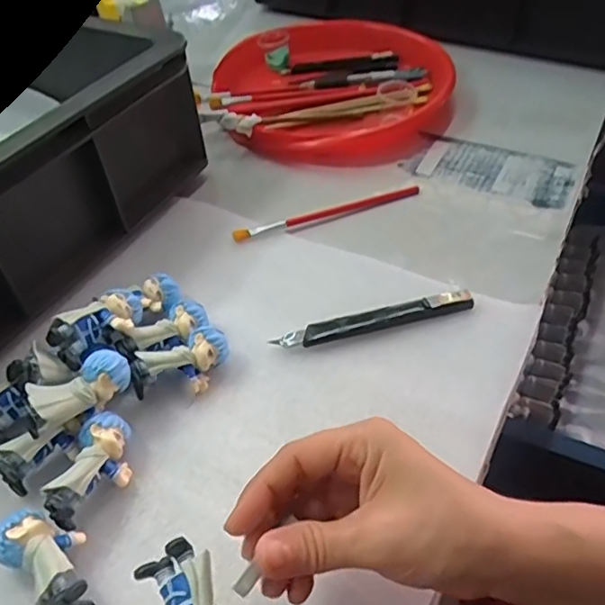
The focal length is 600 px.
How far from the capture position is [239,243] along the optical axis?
0.485 meters

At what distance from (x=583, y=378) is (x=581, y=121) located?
0.280m

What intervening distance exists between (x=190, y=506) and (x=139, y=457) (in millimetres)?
45

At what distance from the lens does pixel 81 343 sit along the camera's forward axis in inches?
14.35

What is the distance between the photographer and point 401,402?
370 mm

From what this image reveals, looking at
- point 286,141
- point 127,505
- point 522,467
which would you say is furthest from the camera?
point 286,141

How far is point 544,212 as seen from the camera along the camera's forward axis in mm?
503

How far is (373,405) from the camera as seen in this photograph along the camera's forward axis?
0.369 metres

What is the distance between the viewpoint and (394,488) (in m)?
0.245

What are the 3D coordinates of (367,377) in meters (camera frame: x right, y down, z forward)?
(0.041, 0.048, 0.380)

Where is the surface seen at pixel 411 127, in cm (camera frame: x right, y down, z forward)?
(11.0, -17.6, 60.3)

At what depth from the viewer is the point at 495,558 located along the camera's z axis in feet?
0.784

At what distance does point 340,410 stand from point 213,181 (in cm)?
27.8

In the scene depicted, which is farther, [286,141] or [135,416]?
[286,141]

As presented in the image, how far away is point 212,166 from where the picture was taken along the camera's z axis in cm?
57.5

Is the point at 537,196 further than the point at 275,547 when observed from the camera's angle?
Yes

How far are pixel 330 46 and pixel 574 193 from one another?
15.27 inches

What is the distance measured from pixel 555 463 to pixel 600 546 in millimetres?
283

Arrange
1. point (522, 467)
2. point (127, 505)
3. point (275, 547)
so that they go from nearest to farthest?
1. point (275, 547)
2. point (127, 505)
3. point (522, 467)

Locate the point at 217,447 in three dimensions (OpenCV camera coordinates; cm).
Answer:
(-5.0, 8.6, 35.4)

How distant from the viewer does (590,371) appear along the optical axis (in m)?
0.641

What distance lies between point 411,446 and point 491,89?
63.4 centimetres
